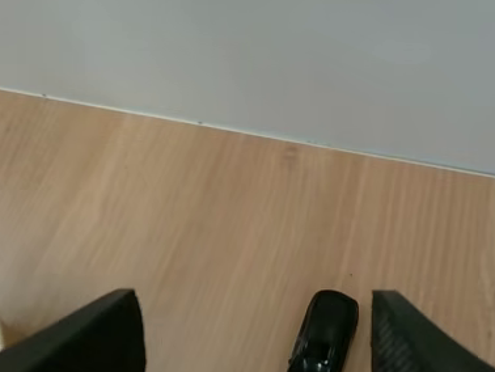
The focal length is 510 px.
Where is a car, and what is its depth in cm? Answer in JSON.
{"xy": [326, 333], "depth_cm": 26.1}
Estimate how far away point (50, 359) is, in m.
0.084
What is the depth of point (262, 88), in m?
0.306
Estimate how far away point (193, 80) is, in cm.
32.1
